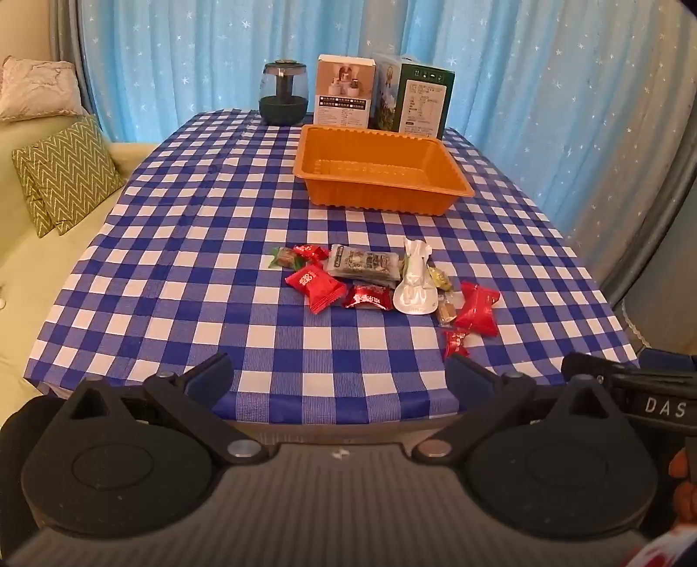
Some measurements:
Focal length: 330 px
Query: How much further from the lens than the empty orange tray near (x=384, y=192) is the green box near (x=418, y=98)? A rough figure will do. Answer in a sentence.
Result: The depth offset of the green box near (x=418, y=98) relative to the empty orange tray near (x=384, y=192) is 6 in.
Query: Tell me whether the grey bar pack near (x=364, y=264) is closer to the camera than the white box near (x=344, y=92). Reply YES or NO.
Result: YES
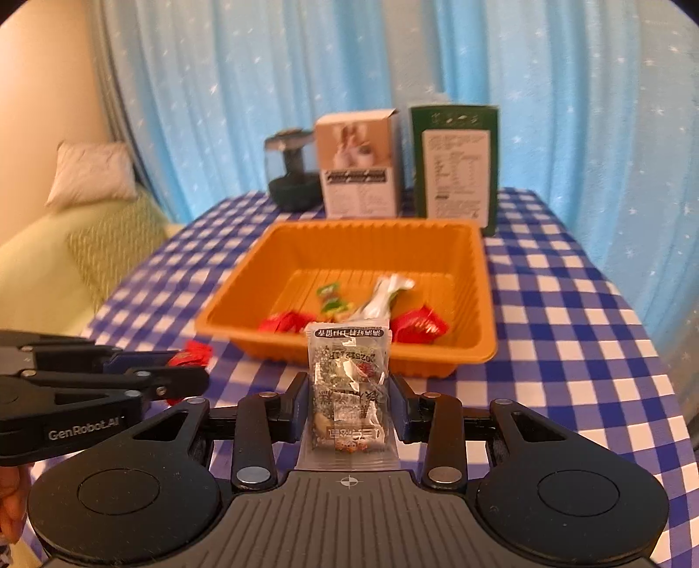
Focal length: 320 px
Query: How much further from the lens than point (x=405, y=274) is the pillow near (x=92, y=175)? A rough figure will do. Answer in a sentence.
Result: The depth offset of the pillow near (x=92, y=175) relative to point (x=405, y=274) is 23 in.
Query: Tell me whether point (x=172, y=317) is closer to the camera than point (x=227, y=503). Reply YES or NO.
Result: NO
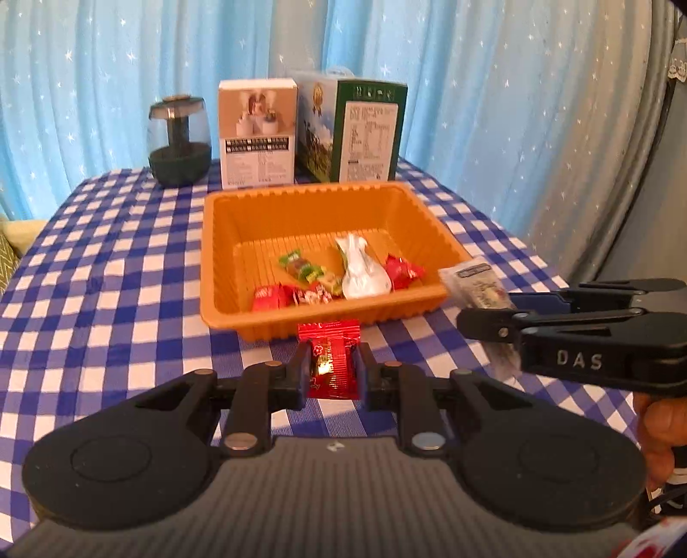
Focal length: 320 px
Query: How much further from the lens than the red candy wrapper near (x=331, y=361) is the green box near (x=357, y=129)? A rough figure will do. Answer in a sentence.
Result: The depth offset of the green box near (x=357, y=129) relative to the red candy wrapper near (x=331, y=361) is 13 in.
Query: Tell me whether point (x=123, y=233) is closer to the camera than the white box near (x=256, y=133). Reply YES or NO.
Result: YES
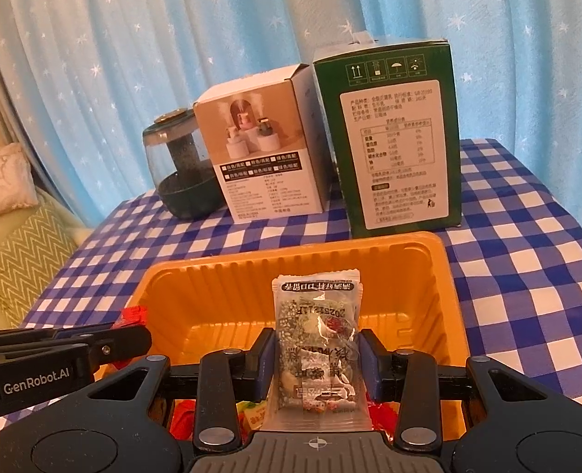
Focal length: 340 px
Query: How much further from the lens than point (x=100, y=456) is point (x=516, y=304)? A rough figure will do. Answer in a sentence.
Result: The depth offset of point (x=516, y=304) relative to point (x=100, y=456) is 8 in.
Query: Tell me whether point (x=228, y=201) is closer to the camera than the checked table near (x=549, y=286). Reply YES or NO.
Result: NO
